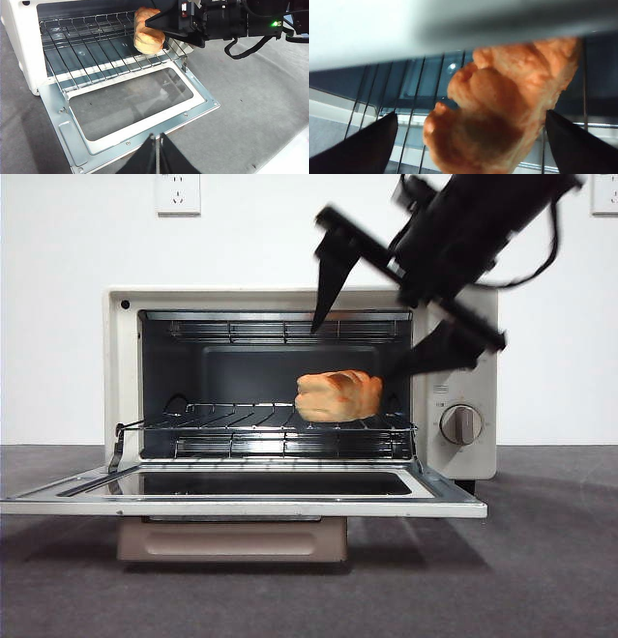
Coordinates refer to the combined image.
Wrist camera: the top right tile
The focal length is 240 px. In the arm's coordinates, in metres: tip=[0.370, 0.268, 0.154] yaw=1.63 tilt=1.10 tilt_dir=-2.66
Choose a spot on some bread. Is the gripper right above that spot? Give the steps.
Bread: pixel (499, 115)
Going straight down, the gripper lands at: (473, 118)
Offset right in the picture ≈ 0.017 m
Offset up in the picture ≈ -0.003 m
Picture right, in the arm's axes = (cos(yaw), sin(yaw)) = (cos(1.63), sin(1.63)) = (-0.059, 0.998)
Picture up, in the arm's axes = (-sin(yaw), cos(yaw)) = (-0.998, -0.059)
Move = offset right × picture right + offset up × picture up = 0.017 × (-0.059, 0.998) + (-0.003) × (-0.998, -0.059) = (0.002, 0.017) m
Goal = tip + move = (0.370, 0.268) + (0.002, 0.017) = (0.372, 0.285) m
Length of the move = √(0.002² + 0.017²) = 0.017 m
Lined up (within 0.02 m)? 0.017 < 0.02, so yes
